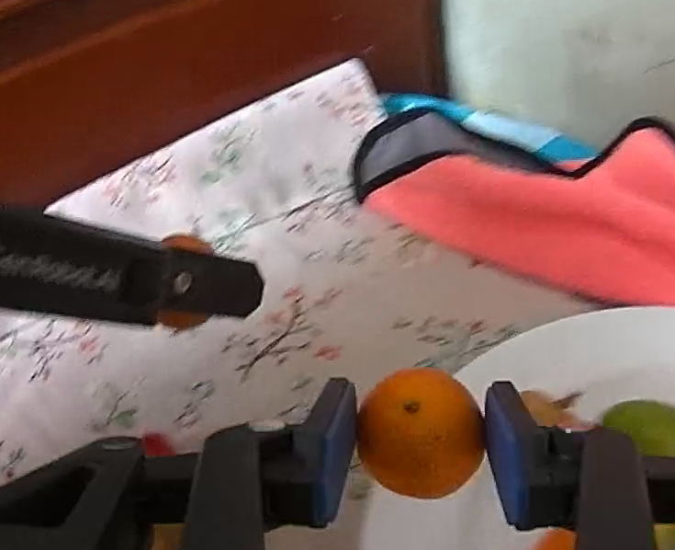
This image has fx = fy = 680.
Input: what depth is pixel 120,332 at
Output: 12.8 inches
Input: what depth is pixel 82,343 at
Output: 12.7 inches
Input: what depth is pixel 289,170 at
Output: 15.9 inches
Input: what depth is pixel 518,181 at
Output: 12.1 inches
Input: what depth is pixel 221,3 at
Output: 14.9 inches
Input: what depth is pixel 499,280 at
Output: 12.4 inches
